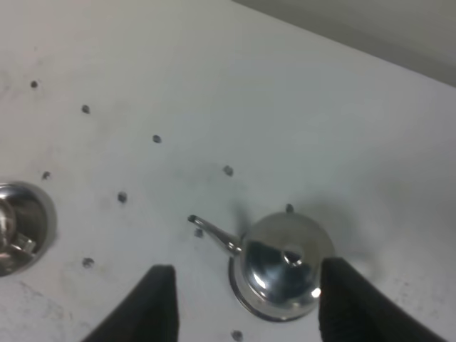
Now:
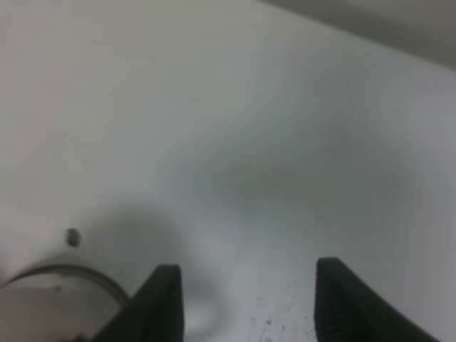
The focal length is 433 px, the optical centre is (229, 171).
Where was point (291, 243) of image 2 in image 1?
[428, 236]
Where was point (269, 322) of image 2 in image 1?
[407, 284]
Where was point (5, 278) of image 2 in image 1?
[250, 224]
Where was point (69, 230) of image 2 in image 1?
[287, 204]
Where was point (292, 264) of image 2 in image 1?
[427, 250]
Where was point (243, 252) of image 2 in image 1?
[393, 236]
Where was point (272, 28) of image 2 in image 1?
[426, 93]
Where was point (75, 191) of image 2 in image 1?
[291, 181]
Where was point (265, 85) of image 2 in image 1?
[418, 130]
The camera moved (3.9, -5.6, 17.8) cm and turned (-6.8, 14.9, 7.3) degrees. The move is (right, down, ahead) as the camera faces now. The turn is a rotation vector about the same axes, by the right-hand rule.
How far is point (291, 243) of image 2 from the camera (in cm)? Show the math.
Match in image 1: (428, 236)
Lens distortion: small
Without the rotation = (428, 236) rotated by (6.8, -14.9, -7.3) degrees = (306, 164)
Parallax in y = 164 − 243 = -79 px
Pixels from centre = 164 − 171 = -7 px
Depth = (focal length × move down − pixels from centre × move ahead) / parallax = (433 × (-5.6) − (-7) × 17.8) / (-79) = (-2424.8 − (-124.6)) / (-79) = -2300.2 / (-79) = 29.1 cm
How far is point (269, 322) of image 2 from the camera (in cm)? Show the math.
Match in image 1: (407, 284)
Lens distortion: small
Without the rotation = (407, 284) rotated by (6.8, -14.9, -7.3) degrees = (292, 210)
Parallax in y = 210 − 322 = -112 px
Pixels from centre = 210 − 171 = 39 px
Depth = (focal length × move down − pixels from centre × move ahead) / parallax = (433 × (-5.6) − 39 × 17.8) / (-112) = (-2424.8 − 694.2) / (-112) = -3119 / (-112) = 27.8 cm
